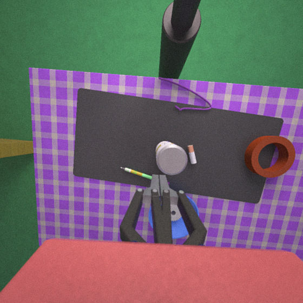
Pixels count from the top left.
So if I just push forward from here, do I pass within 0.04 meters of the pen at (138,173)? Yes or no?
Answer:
No
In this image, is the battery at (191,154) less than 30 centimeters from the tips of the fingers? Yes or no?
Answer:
Yes
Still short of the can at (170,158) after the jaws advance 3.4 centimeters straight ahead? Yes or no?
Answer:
Yes
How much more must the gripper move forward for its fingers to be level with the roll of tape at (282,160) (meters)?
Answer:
Roughly 0.162 meters
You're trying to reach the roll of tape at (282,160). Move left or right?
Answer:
Right
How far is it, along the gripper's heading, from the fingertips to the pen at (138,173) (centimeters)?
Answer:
Roughly 15.9 centimeters
